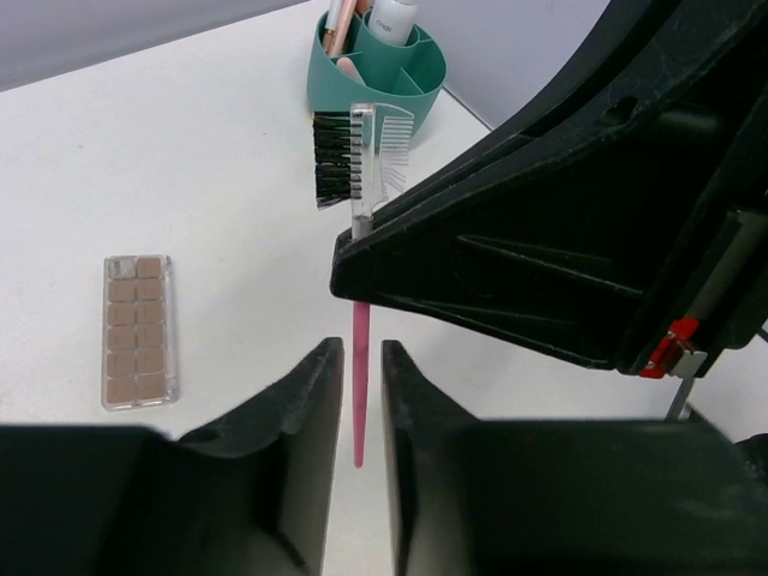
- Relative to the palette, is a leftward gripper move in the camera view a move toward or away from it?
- toward
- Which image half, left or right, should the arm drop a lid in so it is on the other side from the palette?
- right
